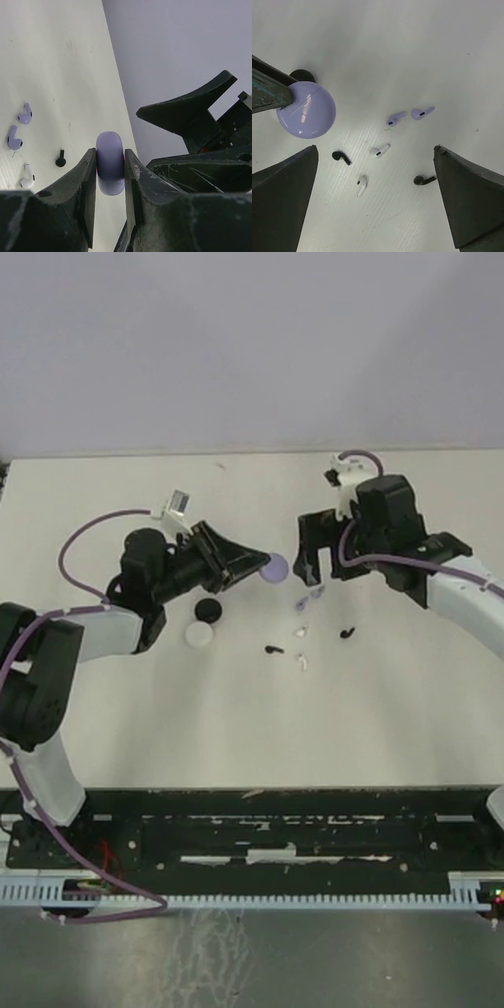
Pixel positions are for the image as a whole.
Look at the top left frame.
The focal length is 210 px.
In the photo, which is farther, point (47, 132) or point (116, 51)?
point (116, 51)

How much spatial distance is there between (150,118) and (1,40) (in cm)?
21.7

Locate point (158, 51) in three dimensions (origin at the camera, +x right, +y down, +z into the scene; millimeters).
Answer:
(109, -254, 704)

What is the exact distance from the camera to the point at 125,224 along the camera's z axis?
555 millimetres

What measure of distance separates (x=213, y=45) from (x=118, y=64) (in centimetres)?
31.7

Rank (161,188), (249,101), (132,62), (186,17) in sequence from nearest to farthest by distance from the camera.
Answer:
(161,188) < (249,101) < (186,17) < (132,62)

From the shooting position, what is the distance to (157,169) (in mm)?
185

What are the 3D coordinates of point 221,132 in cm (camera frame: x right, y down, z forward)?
(11.0, 0.7, 24.3)

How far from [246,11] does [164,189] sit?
0.718 meters

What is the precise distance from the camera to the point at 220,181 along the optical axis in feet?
0.638

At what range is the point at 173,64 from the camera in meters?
0.701

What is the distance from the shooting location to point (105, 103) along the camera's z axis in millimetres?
547

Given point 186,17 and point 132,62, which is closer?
point 186,17

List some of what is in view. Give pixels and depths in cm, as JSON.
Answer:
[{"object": "round lilac charging case", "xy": [110, 178], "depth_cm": 14.2}]

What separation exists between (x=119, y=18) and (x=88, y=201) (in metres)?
0.742

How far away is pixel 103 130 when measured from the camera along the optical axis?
0.514m

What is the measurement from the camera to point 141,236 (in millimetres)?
75

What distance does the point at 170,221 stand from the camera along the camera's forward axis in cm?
4.7
